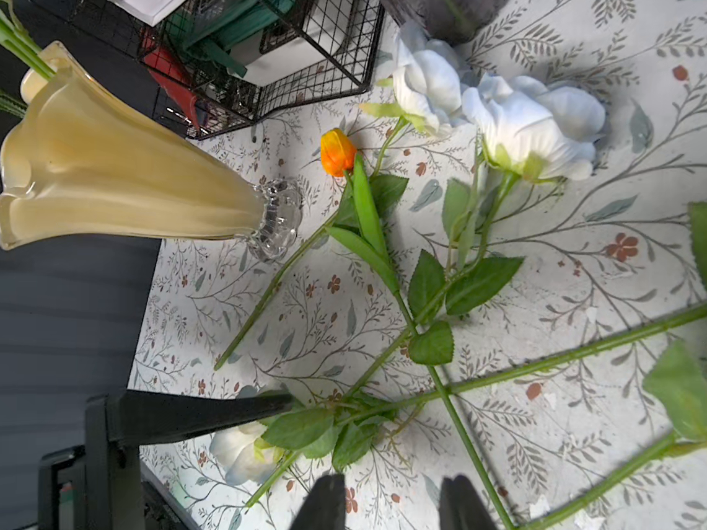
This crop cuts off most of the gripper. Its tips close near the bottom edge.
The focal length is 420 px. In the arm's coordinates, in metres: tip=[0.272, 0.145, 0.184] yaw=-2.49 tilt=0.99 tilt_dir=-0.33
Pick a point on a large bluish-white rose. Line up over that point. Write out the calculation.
Large bluish-white rose: pixel (540, 125)
Where the gripper would land: (608, 442)
Gap right in the image: about -0.001 m
Gap up in the image: about 0.154 m
Image right, in the arm's axes = (cos(yaw), sin(yaw)) = (cos(-2.49), sin(-2.49)) = (-0.795, -0.606)
Image up, in the arm's axes = (-sin(yaw), cos(yaw)) = (0.606, -0.795)
Move = gap right * image right + gap up * image up = -0.001 * (-0.795, -0.606) + 0.154 * (0.606, -0.795) = (0.094, -0.122) m
New position = tip + move = (0.272, 0.145) + (0.094, -0.122) = (0.366, 0.023) m
Distance to move = sqrt(0.094^2 + (-0.122)^2) = 0.154 m
Already lined up (within 0.02 m)? 0.154 >= 0.02, so no
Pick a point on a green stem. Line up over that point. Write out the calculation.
Green stem: pixel (659, 448)
Where the gripper would land: (608, 442)
Gap right in the image: about 0.025 m
Gap up in the image: about 0.000 m
Image right, in the arm's axes = (cos(yaw), sin(yaw)) = (cos(-2.49), sin(-2.49)) = (-0.795, -0.606)
Image up, in the arm's axes = (-sin(yaw), cos(yaw)) = (0.606, -0.795)
Move = gap right * image right + gap up * image up = 0.025 * (-0.795, -0.606) + 0.000 * (0.606, -0.795) = (-0.020, -0.015) m
New position = tip + move = (0.272, 0.145) + (-0.020, -0.015) = (0.252, 0.130) m
Distance to move = sqrt((-0.020)^2 + (-0.015)^2) = 0.025 m
Already lined up (within 0.02 m)? 0.025 >= 0.02, so no
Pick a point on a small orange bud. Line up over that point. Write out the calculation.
Small orange bud: pixel (337, 151)
Where the gripper would land: (608, 442)
Gap right in the image: about -0.191 m
Gap up in the image: about 0.219 m
Image right, in the arm's axes = (cos(yaw), sin(yaw)) = (cos(-2.49), sin(-2.49)) = (-0.795, -0.606)
Image up, in the arm's axes = (-sin(yaw), cos(yaw)) = (0.606, -0.795)
Move = gap right * image right + gap up * image up = -0.191 * (-0.795, -0.606) + 0.219 * (0.606, -0.795) = (0.285, -0.058) m
New position = tip + move = (0.272, 0.145) + (0.285, -0.058) = (0.557, 0.087) m
Distance to move = sqrt(0.285^2 + (-0.058)^2) = 0.291 m
Already lined up (within 0.02 m)? 0.291 >= 0.02, so no
